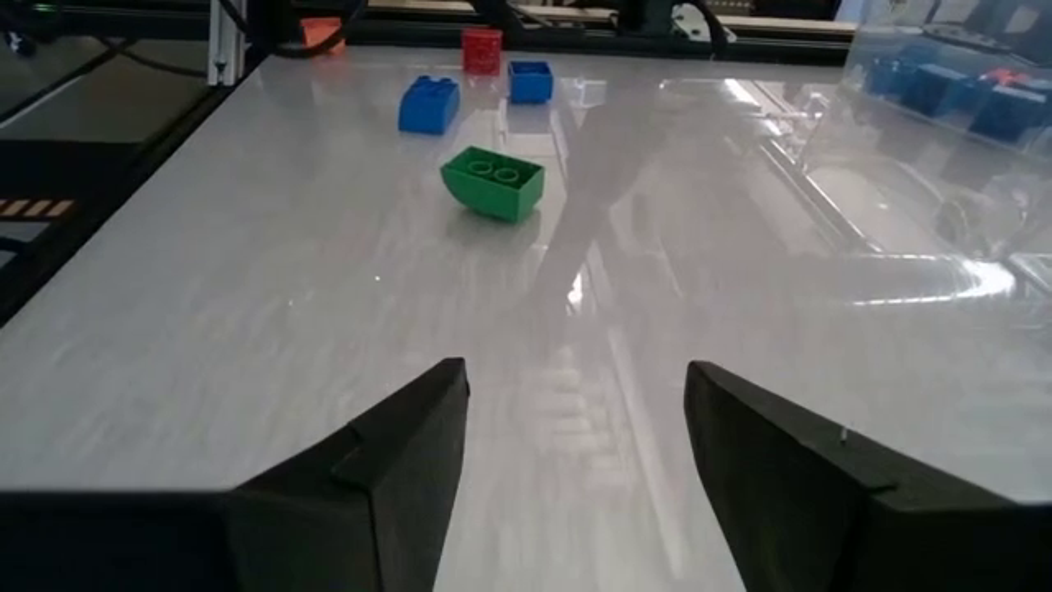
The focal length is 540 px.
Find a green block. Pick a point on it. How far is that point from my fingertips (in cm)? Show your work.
Where the fingertips would meet: pixel (574, 384), depth: about 10.9 cm
Green block: pixel (495, 181), depth: about 28.3 cm
Ahead = object depth - fingertip depth = 28.3 - 10.9 = 17.4 cm
Right of the fingertips: about -2.5 cm
Down from the fingertips: about -7.7 cm
Straight-line distance = sqrt(ahead^2 + right^2 + down^2) = sqrt(17.4^2 + (-2.5)^2 + (-7.7)^2) = 19.2 cm
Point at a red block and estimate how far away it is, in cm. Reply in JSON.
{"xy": [480, 40], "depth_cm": 44.7}
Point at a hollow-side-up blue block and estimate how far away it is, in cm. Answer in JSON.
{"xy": [1010, 114], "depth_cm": 40.1}
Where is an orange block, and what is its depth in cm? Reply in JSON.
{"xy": [319, 27], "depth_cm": 46.1}
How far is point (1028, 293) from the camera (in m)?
0.27
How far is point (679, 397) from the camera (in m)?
0.21
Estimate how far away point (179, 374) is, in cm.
20.2
